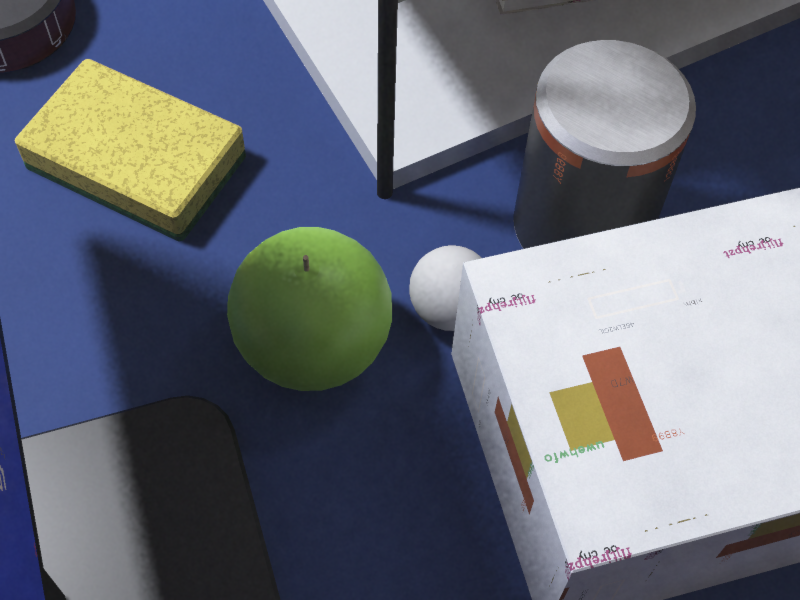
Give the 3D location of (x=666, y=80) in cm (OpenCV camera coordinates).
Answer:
(12.4, -10.2, 55.3)

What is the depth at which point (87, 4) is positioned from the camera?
716 millimetres

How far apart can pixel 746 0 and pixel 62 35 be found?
403 millimetres

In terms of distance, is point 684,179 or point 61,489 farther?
point 684,179

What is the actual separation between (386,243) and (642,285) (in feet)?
0.535

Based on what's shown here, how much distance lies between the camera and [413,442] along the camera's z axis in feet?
1.899

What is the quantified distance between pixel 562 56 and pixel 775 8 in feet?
0.701

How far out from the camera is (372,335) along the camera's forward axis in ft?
1.806

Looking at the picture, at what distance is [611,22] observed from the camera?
27.40 inches

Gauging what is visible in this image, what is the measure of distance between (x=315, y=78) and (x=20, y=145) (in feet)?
0.552

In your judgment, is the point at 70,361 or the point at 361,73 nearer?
the point at 70,361

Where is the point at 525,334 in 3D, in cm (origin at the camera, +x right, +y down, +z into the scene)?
(5.4, 1.5, 50.8)

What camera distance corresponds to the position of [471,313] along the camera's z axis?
0.532 metres

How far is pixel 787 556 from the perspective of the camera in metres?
0.534

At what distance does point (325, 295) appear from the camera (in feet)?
1.762

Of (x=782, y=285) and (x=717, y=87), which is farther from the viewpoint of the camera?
(x=717, y=87)

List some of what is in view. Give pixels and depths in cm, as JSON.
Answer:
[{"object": "can", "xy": [601, 142], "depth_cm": 53.4}]

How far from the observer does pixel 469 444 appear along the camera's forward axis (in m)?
0.579
